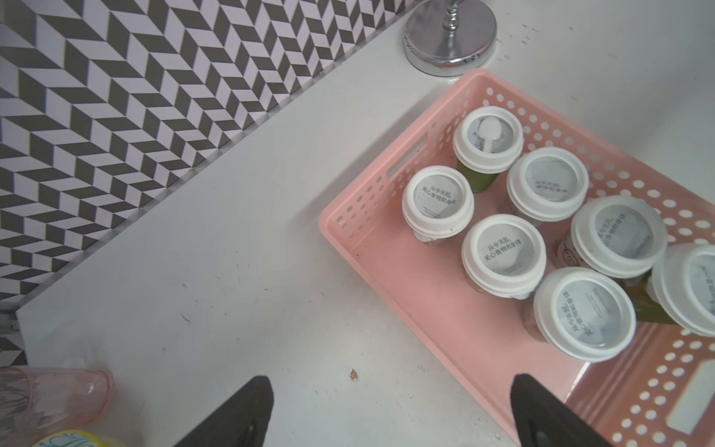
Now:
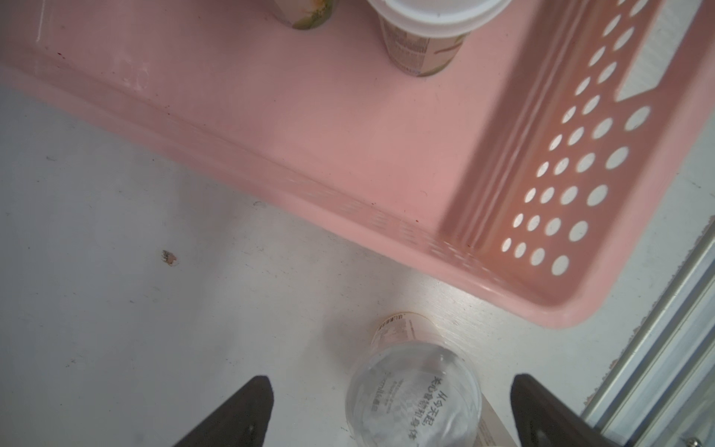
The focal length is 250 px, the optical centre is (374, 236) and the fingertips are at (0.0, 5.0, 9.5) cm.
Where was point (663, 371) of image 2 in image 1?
out of view
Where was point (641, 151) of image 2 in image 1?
out of view
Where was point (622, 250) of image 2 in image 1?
out of view
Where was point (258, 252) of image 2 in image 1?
[408, 398]
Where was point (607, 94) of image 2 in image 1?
[662, 414]
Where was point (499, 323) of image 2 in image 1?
out of view
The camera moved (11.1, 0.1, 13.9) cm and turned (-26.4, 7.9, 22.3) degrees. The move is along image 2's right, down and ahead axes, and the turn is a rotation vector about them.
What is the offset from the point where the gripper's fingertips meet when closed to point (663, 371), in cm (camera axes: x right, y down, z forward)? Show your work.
Same point in image 1: out of view, so can't triangulate
Estimated depth ≈ 18.5 cm
Right of the camera ≈ 21.5 cm
Down from the camera ≈ 9.4 cm
Offset = (right, down, depth) - fingertips = (21.5, 9.4, 18.5) - (0.0, 5.0, 9.5) = (21.5, 4.4, 9.0) cm
Would closing now pinch that exact spot? no
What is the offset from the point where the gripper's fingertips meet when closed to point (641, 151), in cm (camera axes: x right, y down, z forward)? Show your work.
Same point in image 1: out of view, so can't triangulate
Estimated depth ≈ 9.2 cm
Right of the camera = (x - centre x) * depth / focal length = (641 - 374) * 9.2 / 250 = 9.8 cm
Down from the camera = (y - centre y) * depth / focal length = (151 - 236) * 9.2 / 250 = -3.1 cm
Offset = (right, down, depth) - fingertips = (9.8, -3.1, 9.2) - (0.0, 5.0, 9.5) = (9.8, -8.1, -0.3) cm
Would closing now pinch that exact spot? no
